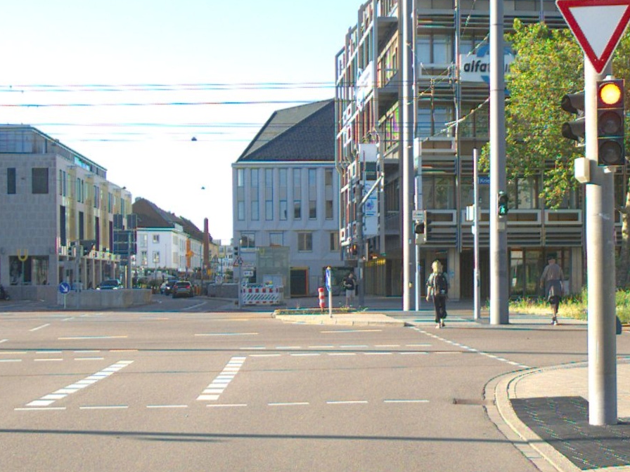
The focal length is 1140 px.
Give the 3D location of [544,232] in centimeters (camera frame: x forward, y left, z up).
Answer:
(6611, -1346, 24)

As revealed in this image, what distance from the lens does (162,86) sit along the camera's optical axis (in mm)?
33958

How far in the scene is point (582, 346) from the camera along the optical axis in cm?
2246

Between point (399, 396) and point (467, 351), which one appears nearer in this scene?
point (399, 396)

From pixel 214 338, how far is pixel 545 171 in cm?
4442

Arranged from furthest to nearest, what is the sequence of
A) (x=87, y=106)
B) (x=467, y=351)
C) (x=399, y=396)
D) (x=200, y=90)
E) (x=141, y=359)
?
1. (x=87, y=106)
2. (x=200, y=90)
3. (x=467, y=351)
4. (x=141, y=359)
5. (x=399, y=396)

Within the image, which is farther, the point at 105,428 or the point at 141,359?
the point at 141,359

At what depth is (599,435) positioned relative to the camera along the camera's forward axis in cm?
1064

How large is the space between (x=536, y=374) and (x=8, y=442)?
887 cm

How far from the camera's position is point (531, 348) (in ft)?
71.5

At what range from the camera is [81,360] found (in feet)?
64.0

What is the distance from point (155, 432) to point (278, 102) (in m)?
27.2

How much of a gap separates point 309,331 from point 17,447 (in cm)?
1722

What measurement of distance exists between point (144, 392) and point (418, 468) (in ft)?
20.5

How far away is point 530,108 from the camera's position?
5717cm

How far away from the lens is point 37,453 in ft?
31.0

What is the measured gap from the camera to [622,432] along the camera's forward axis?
10.7m

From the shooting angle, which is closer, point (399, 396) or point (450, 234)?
point (399, 396)

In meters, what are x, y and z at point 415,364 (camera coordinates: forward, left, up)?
(18.56, -1.66, -2.02)

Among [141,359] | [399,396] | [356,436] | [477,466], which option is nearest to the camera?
[477,466]

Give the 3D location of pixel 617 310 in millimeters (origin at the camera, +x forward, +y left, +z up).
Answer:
(30140, -8122, -1907)

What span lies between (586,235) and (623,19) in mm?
56539

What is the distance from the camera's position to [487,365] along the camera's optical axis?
1814cm
